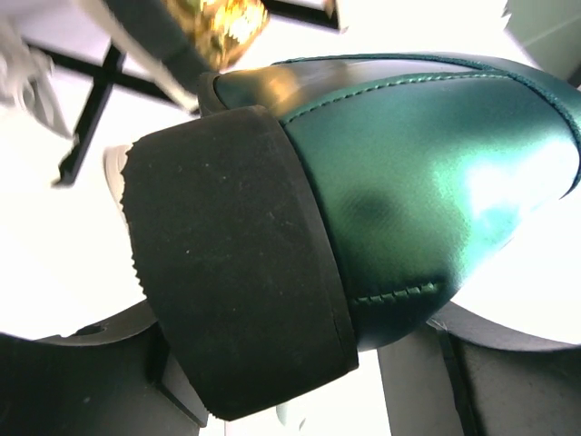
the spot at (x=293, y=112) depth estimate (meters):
0.07
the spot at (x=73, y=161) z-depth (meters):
0.46
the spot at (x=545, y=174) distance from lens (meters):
0.08
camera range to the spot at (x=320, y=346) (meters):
0.07
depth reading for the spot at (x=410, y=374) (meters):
0.09
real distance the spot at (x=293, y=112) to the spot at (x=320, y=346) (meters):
0.05
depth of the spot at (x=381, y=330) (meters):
0.07
